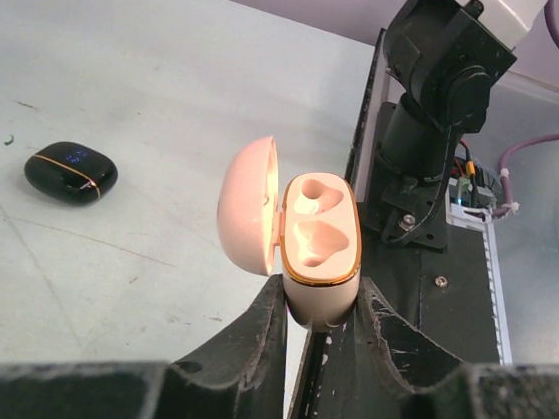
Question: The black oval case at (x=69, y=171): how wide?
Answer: 5.3 centimeters.

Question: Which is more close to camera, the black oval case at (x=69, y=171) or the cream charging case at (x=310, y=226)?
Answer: The cream charging case.

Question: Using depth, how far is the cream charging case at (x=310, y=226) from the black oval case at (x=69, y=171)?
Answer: 23.6 centimeters.

